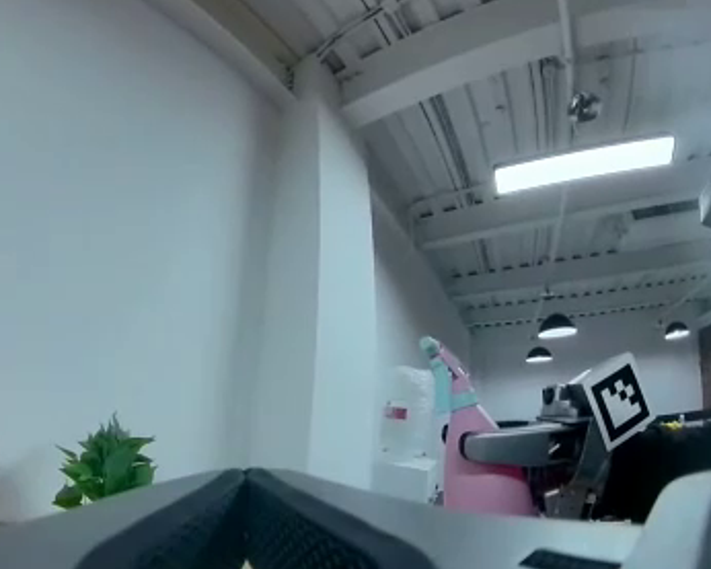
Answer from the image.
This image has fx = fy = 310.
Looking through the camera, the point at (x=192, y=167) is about 1.19 meters away.
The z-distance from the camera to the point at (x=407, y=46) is 2.29 meters.
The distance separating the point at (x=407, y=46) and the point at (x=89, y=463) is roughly 3.11 meters.
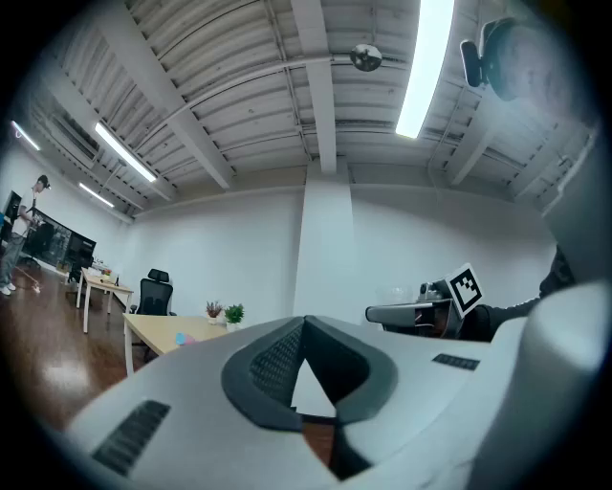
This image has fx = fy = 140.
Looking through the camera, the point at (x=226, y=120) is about 1.91 meters away.
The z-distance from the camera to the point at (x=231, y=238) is 2.76 meters.
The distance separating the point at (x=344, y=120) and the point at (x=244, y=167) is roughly 2.42 meters.
